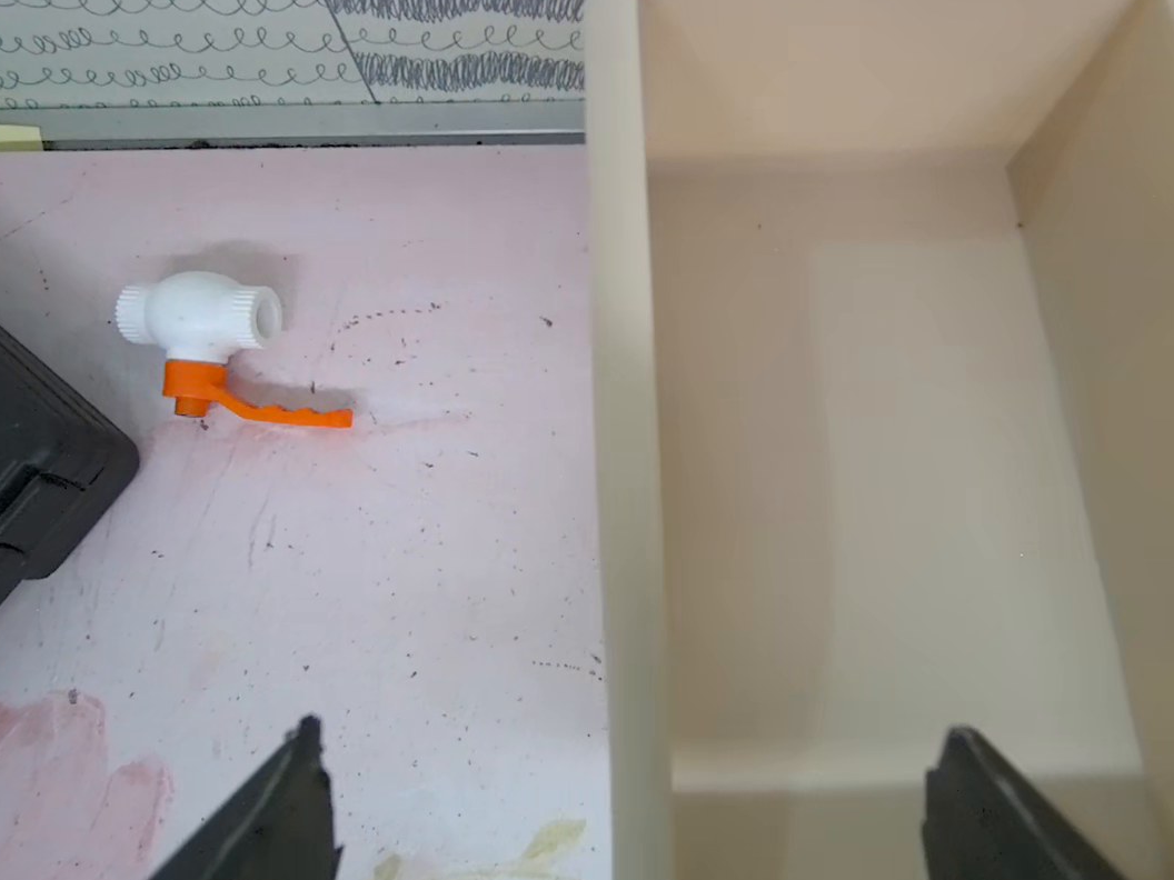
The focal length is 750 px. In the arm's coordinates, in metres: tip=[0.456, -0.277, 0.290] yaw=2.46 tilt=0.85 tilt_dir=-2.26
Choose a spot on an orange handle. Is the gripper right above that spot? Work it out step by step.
Orange handle: pixel (197, 383)
Going straight down, the gripper lands at: (629, 753)
Gap right in the picture ≈ -0.210 m
Gap up in the picture ≈ 0.136 m
Picture right, in the arm's axes = (cos(yaw), sin(yaw)) = (cos(2.46), sin(2.46)) = (-0.777, 0.630)
Picture up, in the arm's axes = (-sin(yaw), cos(yaw)) = (-0.630, -0.777)
Move = gap right · picture right + gap up · picture up = -0.210 · (-0.777, 0.630) + 0.136 · (-0.630, -0.777) = (0.077, -0.238) m
New position = tip + move = (0.456, -0.277) + (0.077, -0.238) = (0.533, -0.515) m
Length of the move = √(0.077² + (-0.238)²) = 0.250 m
Lined up (within 0.02 m)? 0.250 ≥ 0.02, so no
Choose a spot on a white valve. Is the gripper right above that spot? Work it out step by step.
White valve: pixel (197, 313)
Going straight down, the gripper lands at: (629, 753)
Gap right in the picture ≈ -0.208 m
Gap up in the picture ≈ 0.165 m
Picture right, in the arm's axes = (cos(yaw), sin(yaw)) = (cos(2.46), sin(2.46)) = (-0.777, 0.630)
Picture up, in the arm's axes = (-sin(yaw), cos(yaw)) = (-0.630, -0.777)
Move = gap right · picture right + gap up · picture up = -0.208 · (-0.777, 0.630) + 0.165 · (-0.630, -0.777) = (0.058, -0.259) m
New position = tip + move = (0.456, -0.277) + (0.058, -0.259) = (0.514, -0.536) m
Length of the move = √(0.058² + (-0.259)²) = 0.265 m
Lined up (within 0.02 m)? 0.265 ≥ 0.02, so no
